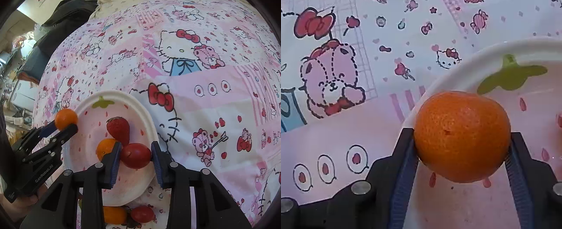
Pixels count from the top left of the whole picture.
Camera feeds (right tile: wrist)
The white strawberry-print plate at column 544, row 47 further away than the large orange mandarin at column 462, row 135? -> Yep
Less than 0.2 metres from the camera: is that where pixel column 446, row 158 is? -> Yep
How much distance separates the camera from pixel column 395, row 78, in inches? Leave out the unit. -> 6.8
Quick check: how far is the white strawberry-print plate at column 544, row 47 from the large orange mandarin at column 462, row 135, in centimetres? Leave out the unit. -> 10.5
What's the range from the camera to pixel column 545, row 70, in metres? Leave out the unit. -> 0.167
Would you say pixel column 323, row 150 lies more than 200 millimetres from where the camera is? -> Nope
